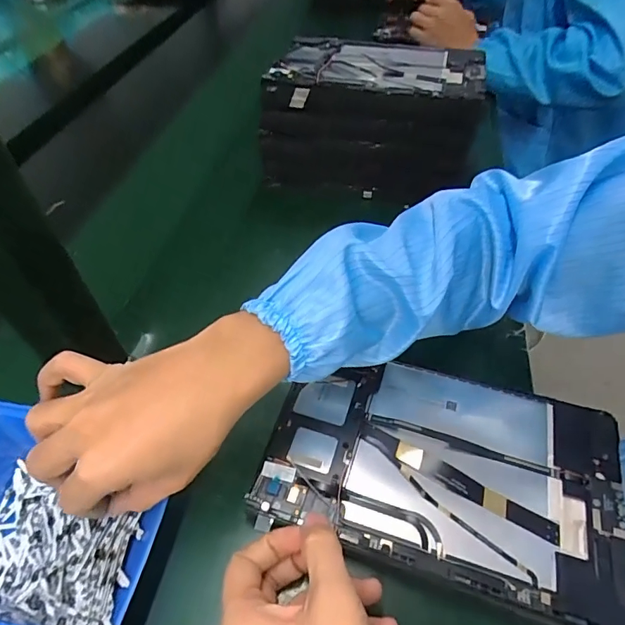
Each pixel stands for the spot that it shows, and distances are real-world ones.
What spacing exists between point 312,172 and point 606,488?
0.429 metres

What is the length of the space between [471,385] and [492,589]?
0.472ft

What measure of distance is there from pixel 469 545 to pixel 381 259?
0.190m

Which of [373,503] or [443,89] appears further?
[443,89]

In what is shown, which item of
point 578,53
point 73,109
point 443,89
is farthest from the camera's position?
point 73,109

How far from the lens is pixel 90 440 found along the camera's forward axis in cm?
23.6

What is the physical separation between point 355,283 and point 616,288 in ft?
0.532

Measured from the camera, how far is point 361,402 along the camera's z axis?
1.142 feet

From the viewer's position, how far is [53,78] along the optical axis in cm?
153.7

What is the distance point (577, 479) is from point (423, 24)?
0.758 meters

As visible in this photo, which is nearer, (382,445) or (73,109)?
(382,445)

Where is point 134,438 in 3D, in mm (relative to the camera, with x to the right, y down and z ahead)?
(-94, 67, 237)

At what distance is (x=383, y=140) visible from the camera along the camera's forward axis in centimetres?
49.4

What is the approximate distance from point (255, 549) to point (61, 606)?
0.117 meters

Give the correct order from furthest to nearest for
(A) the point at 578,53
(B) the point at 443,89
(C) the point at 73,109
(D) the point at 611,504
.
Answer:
(C) the point at 73,109, (A) the point at 578,53, (B) the point at 443,89, (D) the point at 611,504

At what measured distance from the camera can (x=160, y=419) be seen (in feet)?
0.790

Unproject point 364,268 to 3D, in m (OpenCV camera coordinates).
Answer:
(0.033, -0.028, 0.284)

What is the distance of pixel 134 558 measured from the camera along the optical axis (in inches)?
11.24

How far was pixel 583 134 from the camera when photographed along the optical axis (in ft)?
2.635

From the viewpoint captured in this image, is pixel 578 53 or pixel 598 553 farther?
pixel 578 53

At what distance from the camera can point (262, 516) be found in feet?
0.983

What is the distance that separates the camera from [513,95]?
0.677 meters

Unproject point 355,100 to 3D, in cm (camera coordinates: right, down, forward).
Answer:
(4.5, -22.6, 47.7)
